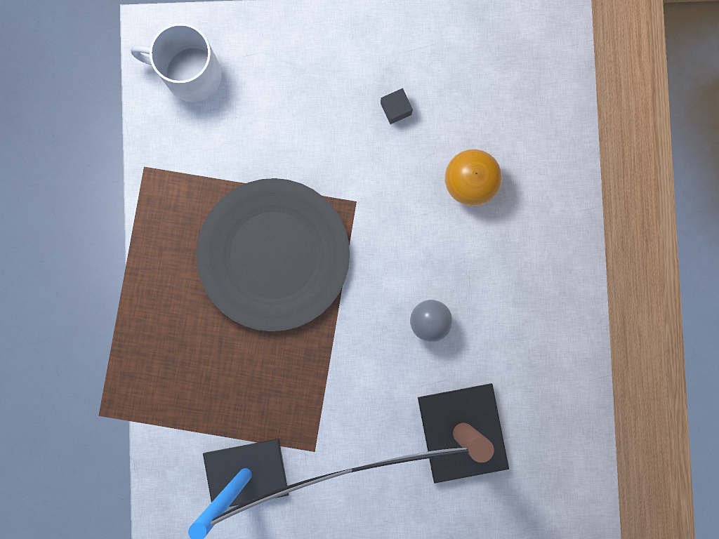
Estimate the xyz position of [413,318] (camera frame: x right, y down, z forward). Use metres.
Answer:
(0.075, 0.067, 1.357)

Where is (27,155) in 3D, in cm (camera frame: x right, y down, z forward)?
(-79.1, -27.2, 235.8)

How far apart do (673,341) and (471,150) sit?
39.1 centimetres

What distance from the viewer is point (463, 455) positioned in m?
1.374

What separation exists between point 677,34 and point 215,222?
1462 millimetres

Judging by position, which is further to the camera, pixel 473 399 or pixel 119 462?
pixel 119 462

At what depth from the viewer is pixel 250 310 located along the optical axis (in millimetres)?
1391

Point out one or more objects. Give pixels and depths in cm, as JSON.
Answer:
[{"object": "block", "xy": [396, 106], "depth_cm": 138.8}, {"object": "plate", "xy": [272, 255], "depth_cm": 140.4}]

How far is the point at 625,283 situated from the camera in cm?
130.5

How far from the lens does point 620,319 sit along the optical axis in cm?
134.0

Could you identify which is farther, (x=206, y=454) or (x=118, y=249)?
(x=118, y=249)

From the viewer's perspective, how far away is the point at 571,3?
1433mm

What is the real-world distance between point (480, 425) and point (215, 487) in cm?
37.7

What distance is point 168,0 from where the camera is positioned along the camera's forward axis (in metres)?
2.383

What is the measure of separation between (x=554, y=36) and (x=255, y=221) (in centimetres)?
50.5

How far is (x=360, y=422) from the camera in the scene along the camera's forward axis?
139.2 cm

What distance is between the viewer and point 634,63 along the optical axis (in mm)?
1228
